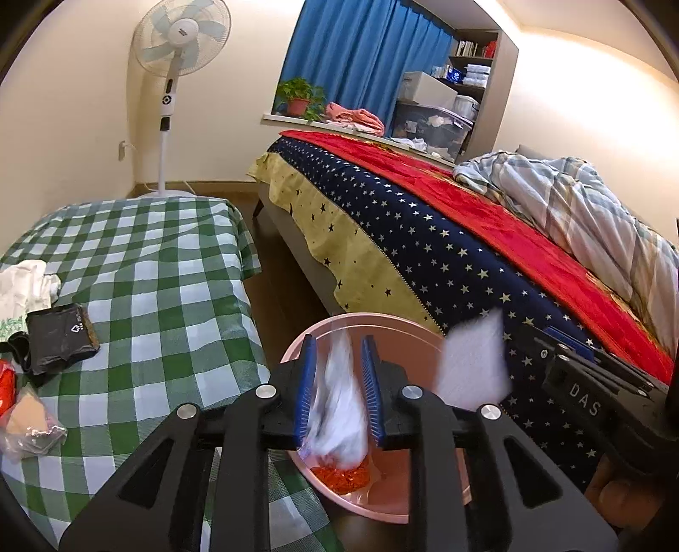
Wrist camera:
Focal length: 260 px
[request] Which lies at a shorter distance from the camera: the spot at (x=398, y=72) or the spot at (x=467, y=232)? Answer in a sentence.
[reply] The spot at (x=467, y=232) is closest.
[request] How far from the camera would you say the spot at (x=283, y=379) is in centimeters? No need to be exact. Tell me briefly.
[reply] Depth: 9 centimetres.
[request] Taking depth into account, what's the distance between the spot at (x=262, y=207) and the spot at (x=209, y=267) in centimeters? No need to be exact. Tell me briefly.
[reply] 97 centimetres
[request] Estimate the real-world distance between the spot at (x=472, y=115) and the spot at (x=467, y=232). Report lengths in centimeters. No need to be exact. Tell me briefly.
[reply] Close to 250 centimetres.
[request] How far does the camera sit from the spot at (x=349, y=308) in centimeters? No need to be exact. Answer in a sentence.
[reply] It's about 48 centimetres away.
